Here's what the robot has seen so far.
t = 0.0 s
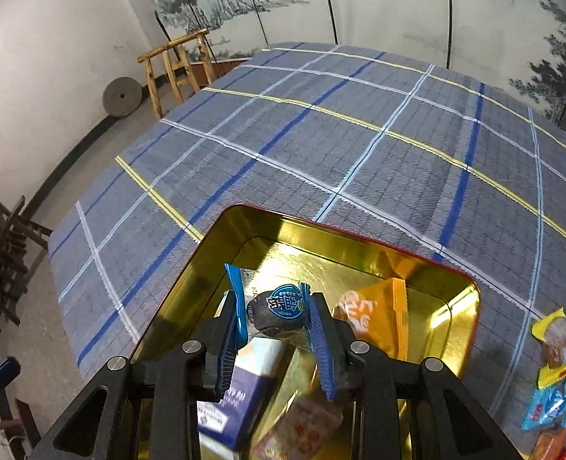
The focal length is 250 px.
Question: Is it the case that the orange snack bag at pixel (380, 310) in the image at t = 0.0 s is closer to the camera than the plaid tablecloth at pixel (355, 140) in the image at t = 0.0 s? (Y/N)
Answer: Y

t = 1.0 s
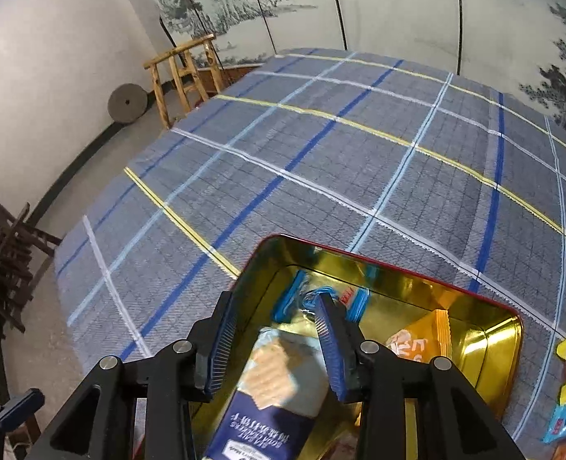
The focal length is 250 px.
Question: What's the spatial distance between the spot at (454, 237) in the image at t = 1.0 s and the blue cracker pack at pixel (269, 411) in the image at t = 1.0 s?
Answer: about 0.193 m

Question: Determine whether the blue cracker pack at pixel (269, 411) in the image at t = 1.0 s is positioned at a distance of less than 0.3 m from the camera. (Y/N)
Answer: Y

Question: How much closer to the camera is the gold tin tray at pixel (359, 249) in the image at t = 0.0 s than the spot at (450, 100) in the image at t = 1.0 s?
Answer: 0.129 m

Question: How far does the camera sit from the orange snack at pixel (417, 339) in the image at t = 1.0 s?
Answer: about 0.114 m

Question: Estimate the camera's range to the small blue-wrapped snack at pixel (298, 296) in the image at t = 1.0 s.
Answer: about 0.174 m

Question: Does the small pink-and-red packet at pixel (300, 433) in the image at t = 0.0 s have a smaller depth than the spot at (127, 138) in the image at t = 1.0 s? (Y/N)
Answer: Y

